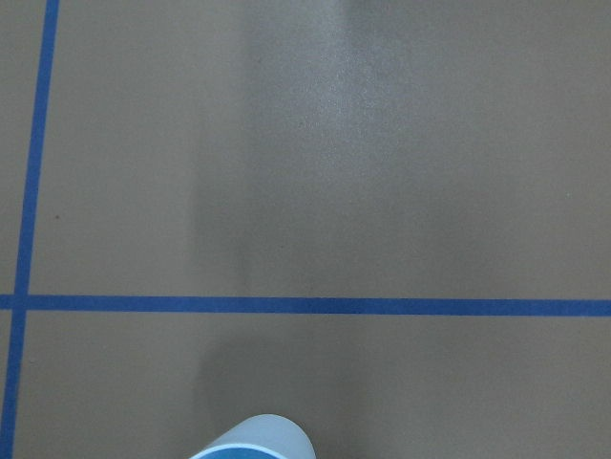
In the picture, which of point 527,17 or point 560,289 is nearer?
point 560,289

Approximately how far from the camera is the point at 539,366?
268mm

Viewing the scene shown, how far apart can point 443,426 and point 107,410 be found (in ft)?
0.693

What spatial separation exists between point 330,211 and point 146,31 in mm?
184

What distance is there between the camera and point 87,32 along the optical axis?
315mm

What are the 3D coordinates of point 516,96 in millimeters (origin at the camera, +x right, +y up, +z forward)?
(139, 87, 290)

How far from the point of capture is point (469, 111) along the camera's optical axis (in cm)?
29.0

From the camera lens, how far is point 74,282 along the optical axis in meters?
0.293

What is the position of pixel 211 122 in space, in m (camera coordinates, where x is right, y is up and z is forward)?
(-0.064, 0.072, 0.301)

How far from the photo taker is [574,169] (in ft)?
0.923

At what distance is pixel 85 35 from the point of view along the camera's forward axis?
0.315 meters

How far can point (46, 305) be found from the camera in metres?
0.292

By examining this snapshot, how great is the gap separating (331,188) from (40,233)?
7.86 inches

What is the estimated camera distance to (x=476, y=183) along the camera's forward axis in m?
0.284

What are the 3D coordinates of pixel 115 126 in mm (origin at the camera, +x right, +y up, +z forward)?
(-132, 70, 305)

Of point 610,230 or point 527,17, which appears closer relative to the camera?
point 610,230

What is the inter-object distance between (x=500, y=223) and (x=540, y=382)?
99 mm

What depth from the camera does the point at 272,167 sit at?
0.965 ft

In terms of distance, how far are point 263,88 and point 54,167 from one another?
0.507 feet

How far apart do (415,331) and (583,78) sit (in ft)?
0.652

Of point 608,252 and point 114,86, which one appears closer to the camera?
point 608,252
